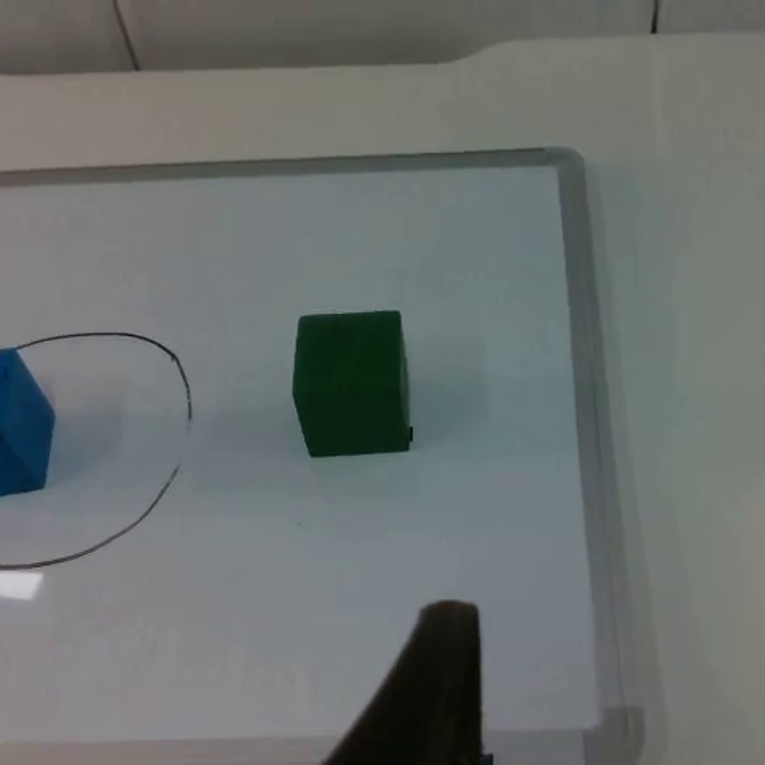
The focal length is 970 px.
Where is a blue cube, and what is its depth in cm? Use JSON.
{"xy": [16, 413], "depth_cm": 44.2}
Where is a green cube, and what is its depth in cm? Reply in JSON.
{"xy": [349, 354], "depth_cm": 43.8}
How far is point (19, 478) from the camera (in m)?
0.453
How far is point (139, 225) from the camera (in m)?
0.585
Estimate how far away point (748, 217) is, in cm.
56.6
